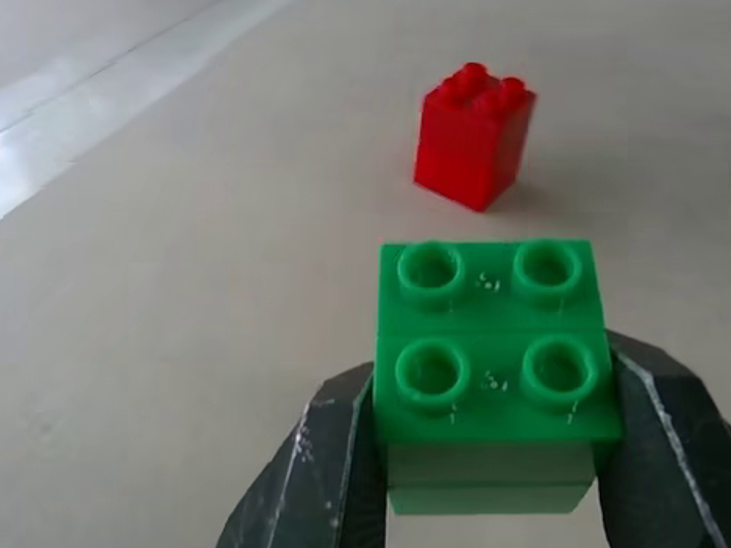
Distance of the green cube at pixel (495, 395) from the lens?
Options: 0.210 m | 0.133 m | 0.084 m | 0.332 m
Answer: 0.084 m
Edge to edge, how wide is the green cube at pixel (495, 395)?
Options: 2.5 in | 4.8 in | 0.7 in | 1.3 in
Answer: 1.3 in
